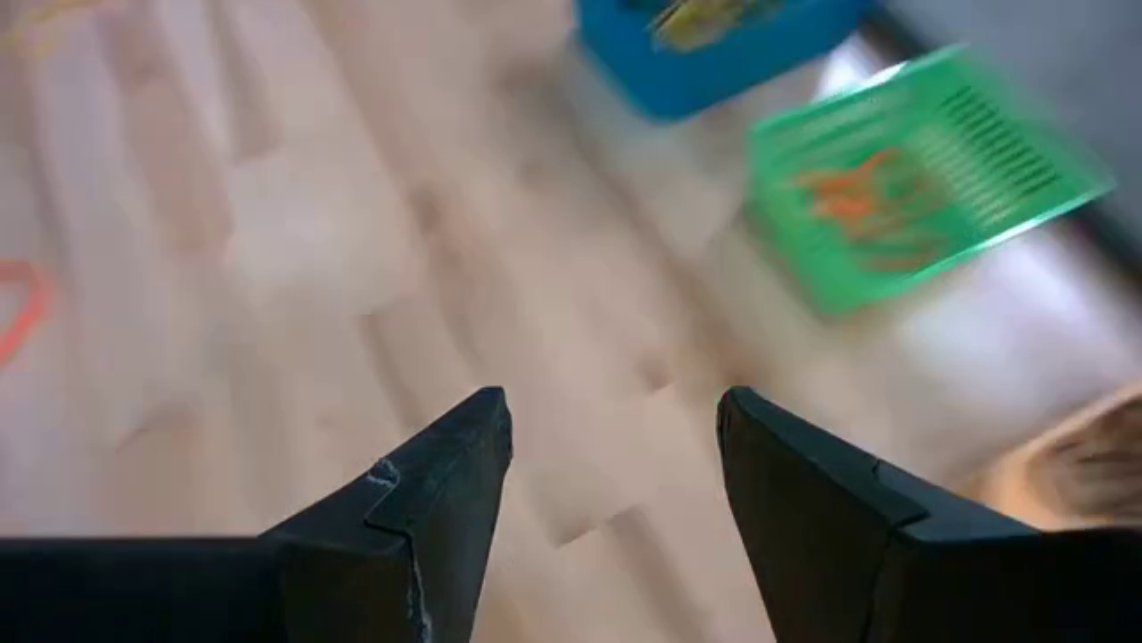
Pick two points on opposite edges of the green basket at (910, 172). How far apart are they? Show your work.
True span: about 15.0 cm
Opposite edges: (769, 238), (1019, 116)
Apparent span = sqrt((1019 - 769)^2 + (238 - 116)^2) = 278 px
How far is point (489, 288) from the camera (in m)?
0.32
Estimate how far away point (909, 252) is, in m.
0.33
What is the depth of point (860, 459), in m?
0.08
